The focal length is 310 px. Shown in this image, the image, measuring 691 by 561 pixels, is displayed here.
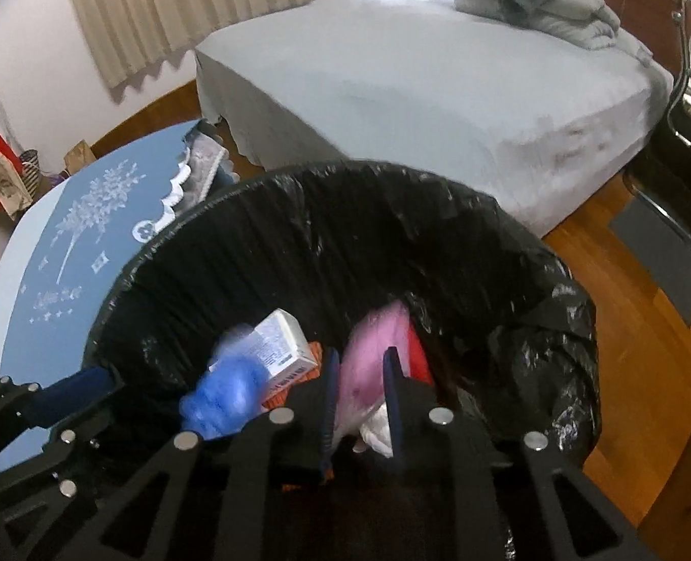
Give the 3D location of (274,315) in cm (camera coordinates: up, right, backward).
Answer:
(-3.1, -6.3, -27.1)

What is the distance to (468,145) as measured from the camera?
13.28 inches

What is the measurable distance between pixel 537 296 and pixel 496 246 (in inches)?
1.85

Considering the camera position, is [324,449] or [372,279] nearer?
[324,449]

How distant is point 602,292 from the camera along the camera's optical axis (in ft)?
2.124

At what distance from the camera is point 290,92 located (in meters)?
0.523

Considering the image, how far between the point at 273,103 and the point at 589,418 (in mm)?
672

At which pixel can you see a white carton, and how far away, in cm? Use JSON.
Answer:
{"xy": [283, 345], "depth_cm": 25.3}

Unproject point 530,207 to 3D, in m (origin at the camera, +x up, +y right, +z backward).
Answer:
(0.130, 0.324, -0.469)

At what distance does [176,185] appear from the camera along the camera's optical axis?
1.088 feet

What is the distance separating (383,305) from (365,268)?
4.5cm

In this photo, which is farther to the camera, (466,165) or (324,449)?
(466,165)

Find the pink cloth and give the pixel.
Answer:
(374, 355)

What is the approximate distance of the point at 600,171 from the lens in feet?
2.010

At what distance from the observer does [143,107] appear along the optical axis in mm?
1586

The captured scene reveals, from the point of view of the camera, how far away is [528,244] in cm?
16.3

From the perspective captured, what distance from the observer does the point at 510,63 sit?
1.581 feet

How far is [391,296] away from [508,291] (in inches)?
5.49

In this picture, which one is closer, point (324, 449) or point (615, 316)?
point (324, 449)
